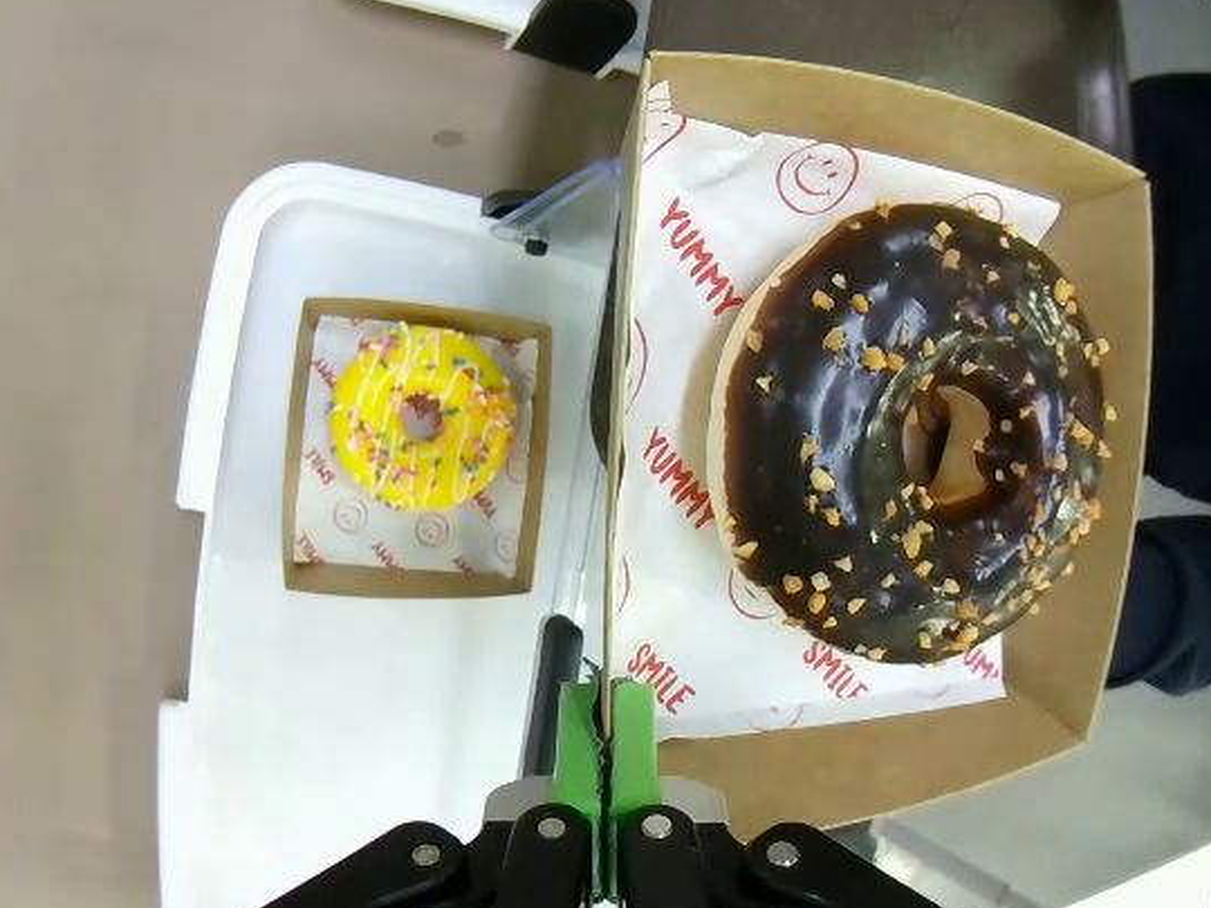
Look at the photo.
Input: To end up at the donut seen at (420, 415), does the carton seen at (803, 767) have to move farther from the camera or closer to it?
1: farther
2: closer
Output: 1
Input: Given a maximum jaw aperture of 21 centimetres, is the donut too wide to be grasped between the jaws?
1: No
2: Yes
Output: 1
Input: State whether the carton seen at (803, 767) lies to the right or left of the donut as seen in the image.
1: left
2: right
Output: 2
